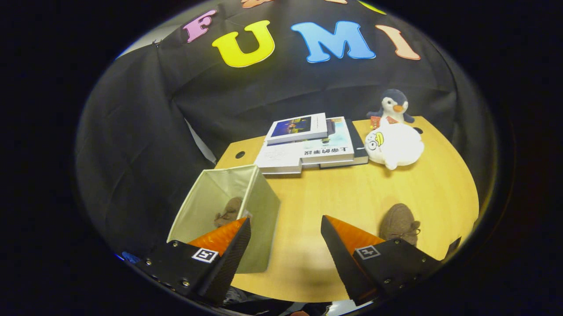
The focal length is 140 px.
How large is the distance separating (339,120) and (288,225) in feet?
1.612

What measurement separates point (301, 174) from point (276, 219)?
18.9 cm

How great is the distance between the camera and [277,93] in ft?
2.176

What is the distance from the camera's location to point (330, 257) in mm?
249

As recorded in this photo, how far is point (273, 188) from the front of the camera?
0.469 meters

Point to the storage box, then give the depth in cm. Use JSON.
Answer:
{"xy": [259, 219], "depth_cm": 27.9}

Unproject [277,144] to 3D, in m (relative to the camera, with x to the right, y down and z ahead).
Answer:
(-0.029, -0.083, 0.528)

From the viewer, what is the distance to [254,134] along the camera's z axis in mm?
860

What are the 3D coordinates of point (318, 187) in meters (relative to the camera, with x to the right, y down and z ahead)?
(0.097, 0.081, 0.412)

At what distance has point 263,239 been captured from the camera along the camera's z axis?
28.1 cm

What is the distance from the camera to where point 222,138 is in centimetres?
91.6

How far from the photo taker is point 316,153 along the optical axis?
16.59 inches

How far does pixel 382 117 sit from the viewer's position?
1.315 feet

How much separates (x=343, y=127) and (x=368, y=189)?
281 millimetres

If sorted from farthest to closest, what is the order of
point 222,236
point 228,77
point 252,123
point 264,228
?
point 252,123 > point 228,77 > point 264,228 > point 222,236

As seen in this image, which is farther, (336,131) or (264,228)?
(336,131)

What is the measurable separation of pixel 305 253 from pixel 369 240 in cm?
26.6

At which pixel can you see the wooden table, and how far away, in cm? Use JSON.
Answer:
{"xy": [334, 197], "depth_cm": 36.8}

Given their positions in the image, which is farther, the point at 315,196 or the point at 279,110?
the point at 279,110
